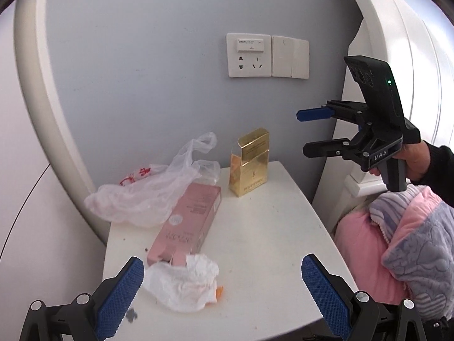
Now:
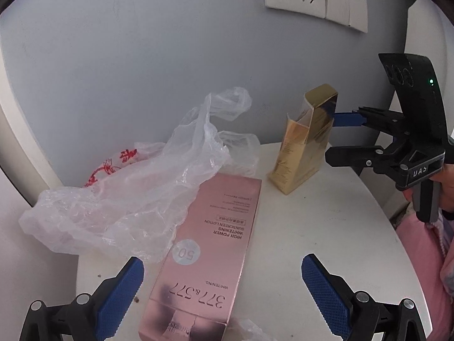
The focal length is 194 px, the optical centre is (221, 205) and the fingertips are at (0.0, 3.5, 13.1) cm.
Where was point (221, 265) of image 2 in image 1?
[192, 225]
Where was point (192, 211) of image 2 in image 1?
[180, 201]
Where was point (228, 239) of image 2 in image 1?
[197, 215]
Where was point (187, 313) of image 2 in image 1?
[172, 245]
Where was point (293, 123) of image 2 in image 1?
[233, 156]
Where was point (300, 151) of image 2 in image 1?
[241, 171]
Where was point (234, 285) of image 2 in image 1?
[197, 235]
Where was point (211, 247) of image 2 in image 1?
[188, 218]
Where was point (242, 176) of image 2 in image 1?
[210, 184]
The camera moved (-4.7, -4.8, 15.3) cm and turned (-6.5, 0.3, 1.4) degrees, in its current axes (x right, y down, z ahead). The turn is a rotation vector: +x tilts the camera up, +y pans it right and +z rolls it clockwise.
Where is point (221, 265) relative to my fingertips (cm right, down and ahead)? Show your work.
Same point in image 1: (192, 225)
Lens distortion: small
With the camera's turn undone = (192, 225) rotated by (6.5, -0.3, -1.4) degrees = (191, 204)
Shift in y = 204 - 265 = -61 px
Pixels from centre = 204 - 205 = -1 px
Depth = (focal length × move down - pixels from centre × move ahead) / shift = (194 × (-4.8) - (-1) × 15.3) / (-61) = (-931.2 - (-15.3)) / (-61) = -915.9 / (-61) = 15.0 cm
Right of the camera ≈ -0.1 cm
Down from the camera ≈ 4.8 cm
From the fingertips = (right, down, depth) - fingertips = (-0.1, 4.8, 15.0) - (0.0, 3.5, 13.1) = (-0.1, 1.3, 1.9) cm
If I closed now, would that point be between the fingertips? no
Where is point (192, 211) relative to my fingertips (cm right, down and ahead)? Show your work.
Same point in image 1: (180, 201)
Lens distortion: small
With the camera's turn undone = (180, 201) rotated by (6.5, -0.3, -1.4) degrees = (178, 180)
Shift in y = 180 - 211 = -31 px
Pixels from centre = 180 - 205 = -25 px
Depth = (focal length × move down - pixels from centre × move ahead) / shift = (194 × (-4.8) - (-25) × 15.3) / (-31) = (-931.2 - (-382.5)) / (-31) = -548.7 / (-31) = 17.7 cm
Right of the camera = (x - centre x) × depth / focal length = (192 - 221) × 17.7 / 194 = -2.6 cm
Down from the camera = (y - centre y) × depth / focal length = (211 - 205) × 17.7 / 194 = 0.5 cm
From the fingertips = (right, down, depth) - fingertips = (-2.6, 0.5, 17.7) - (0.0, 3.5, 13.1) = (-2.6, -3.0, 4.6) cm
If I closed now, would that point be between the fingertips? no
